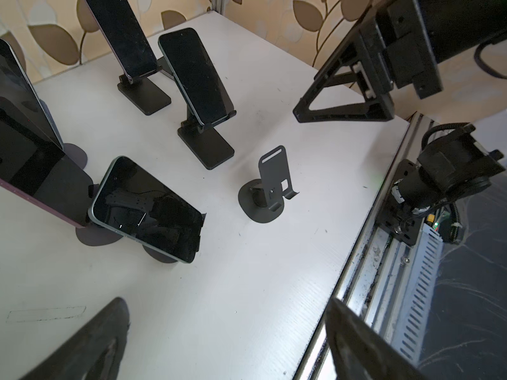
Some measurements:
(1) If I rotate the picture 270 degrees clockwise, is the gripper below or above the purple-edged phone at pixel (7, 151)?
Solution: above
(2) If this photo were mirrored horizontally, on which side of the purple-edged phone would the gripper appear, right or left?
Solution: left
